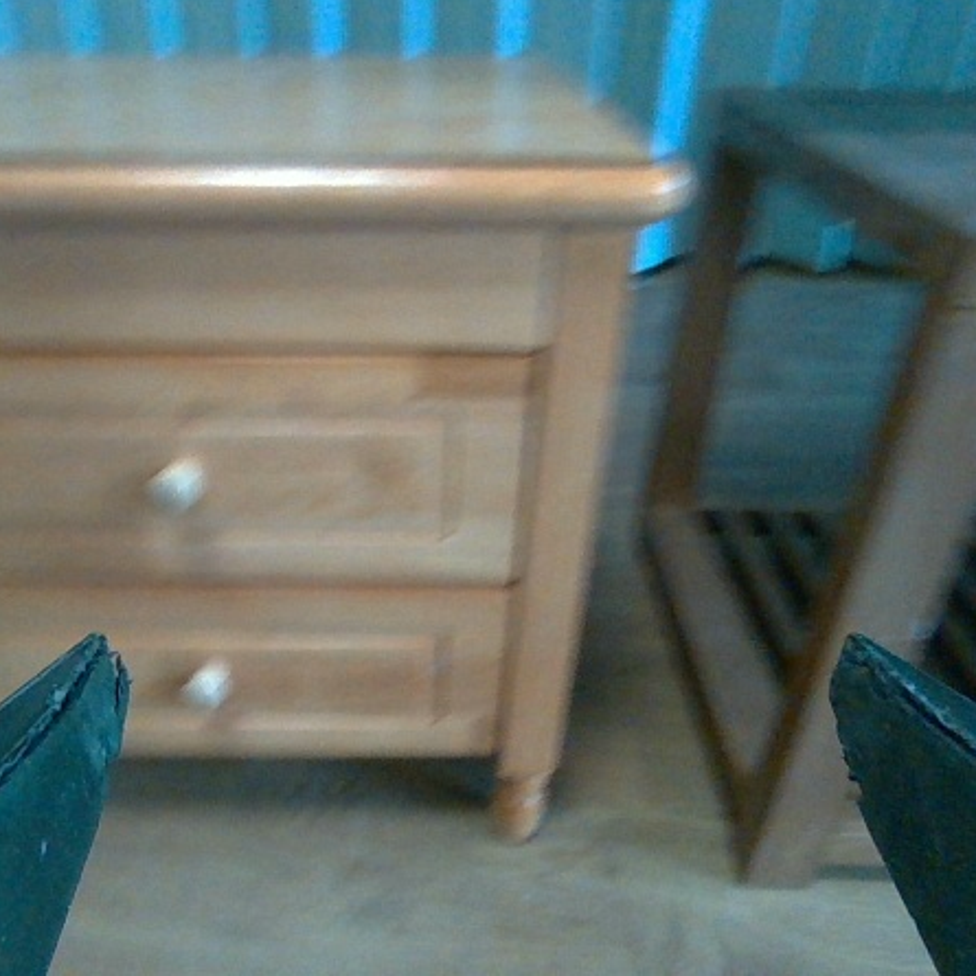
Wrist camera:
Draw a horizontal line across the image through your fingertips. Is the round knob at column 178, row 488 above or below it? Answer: In the image, the round knob at column 178, row 488 is above the fingertips.
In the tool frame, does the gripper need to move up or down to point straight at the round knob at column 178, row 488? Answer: It's down.
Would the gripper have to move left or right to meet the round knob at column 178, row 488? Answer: Going by the photo, left.
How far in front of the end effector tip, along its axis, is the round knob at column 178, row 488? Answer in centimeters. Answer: 32 centimetres in the pointing direction.
